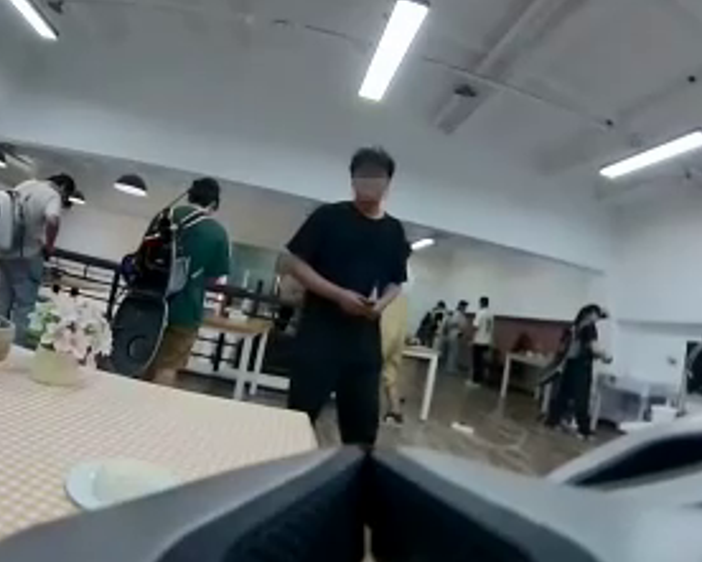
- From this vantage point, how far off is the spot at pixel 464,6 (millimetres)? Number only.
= 2644
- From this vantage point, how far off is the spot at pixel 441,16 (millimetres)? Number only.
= 2827
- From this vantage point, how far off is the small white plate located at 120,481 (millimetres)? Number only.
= 434
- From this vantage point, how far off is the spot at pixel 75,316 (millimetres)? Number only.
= 730
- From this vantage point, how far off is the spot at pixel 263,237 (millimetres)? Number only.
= 5393
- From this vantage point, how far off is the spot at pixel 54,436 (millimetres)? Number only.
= 504
